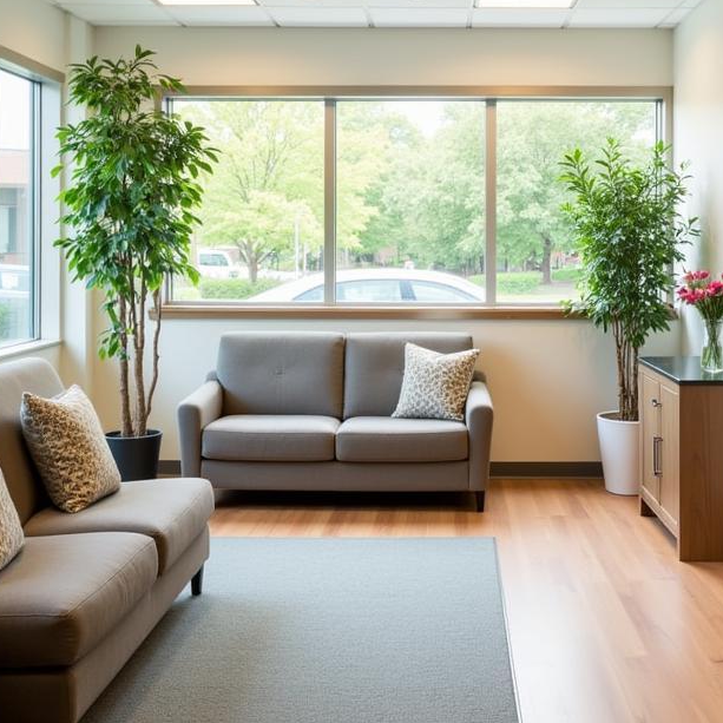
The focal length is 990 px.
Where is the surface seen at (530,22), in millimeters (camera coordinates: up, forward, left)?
(1935, 5472, -960)

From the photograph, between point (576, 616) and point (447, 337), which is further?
point (447, 337)

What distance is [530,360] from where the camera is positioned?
5760mm

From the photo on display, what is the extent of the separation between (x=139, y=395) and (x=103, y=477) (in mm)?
1690

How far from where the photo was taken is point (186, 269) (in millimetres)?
5211

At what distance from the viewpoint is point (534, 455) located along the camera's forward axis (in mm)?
5797

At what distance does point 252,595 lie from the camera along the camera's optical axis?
3853mm

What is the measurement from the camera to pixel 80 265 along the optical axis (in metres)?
4.94

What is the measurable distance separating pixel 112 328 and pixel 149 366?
71 centimetres

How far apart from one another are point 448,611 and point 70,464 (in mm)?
1392

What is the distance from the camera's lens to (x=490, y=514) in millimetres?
4989

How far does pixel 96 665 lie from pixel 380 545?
1979 mm

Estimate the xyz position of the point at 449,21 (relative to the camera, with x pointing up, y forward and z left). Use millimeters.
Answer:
(1939, 5500, -501)

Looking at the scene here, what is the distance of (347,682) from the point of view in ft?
9.97

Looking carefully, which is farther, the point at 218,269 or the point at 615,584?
the point at 218,269

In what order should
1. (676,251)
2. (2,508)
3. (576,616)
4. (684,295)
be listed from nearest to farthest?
(2,508) → (576,616) → (684,295) → (676,251)

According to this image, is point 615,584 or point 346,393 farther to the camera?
point 346,393

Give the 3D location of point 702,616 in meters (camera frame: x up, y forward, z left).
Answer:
(-0.89, 3.48, -1.20)

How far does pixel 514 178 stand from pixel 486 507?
1.98 meters

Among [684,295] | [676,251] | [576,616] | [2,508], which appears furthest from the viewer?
[676,251]

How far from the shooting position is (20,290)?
17.4ft

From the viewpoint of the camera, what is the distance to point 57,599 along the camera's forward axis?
8.20 feet

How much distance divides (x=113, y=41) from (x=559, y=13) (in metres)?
2.60
